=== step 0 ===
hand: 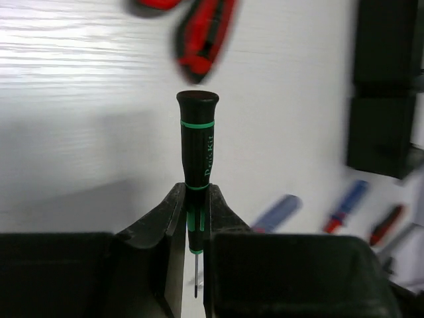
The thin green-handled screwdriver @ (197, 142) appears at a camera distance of 0.12 metres.
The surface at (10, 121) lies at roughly 0.15 metres from the camera.
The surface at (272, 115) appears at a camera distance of 0.27 metres.
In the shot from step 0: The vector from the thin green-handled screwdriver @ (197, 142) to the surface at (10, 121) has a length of 0.11 metres.
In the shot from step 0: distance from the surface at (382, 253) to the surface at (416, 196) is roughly 0.19 metres
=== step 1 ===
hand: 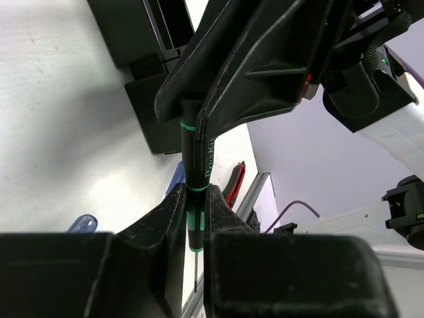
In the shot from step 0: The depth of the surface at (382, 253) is 0.58 metres.
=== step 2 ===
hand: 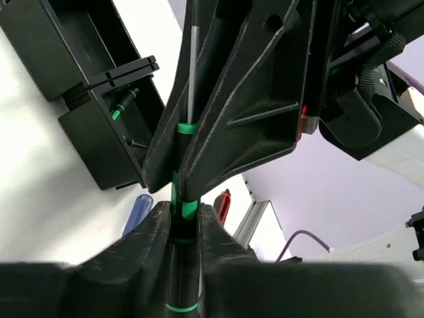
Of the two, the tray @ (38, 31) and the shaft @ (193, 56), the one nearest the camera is the shaft.
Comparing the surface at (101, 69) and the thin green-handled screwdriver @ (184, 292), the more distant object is the surface at (101, 69).
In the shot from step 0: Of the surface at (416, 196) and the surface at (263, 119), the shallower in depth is the surface at (263, 119).
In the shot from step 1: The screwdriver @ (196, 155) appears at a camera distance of 0.12 metres.
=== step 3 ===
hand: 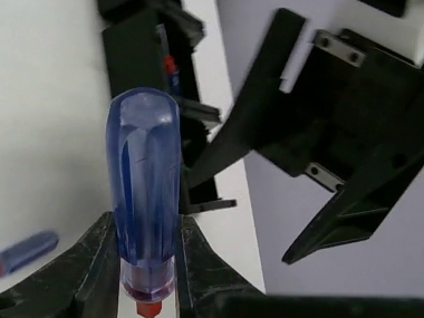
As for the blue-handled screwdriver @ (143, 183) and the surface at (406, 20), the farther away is the surface at (406, 20).
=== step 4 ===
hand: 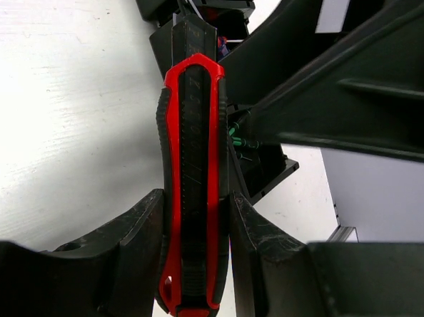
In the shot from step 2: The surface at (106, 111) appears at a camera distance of 0.34 metres.
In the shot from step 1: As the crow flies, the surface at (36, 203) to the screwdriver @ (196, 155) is 0.19 metres.
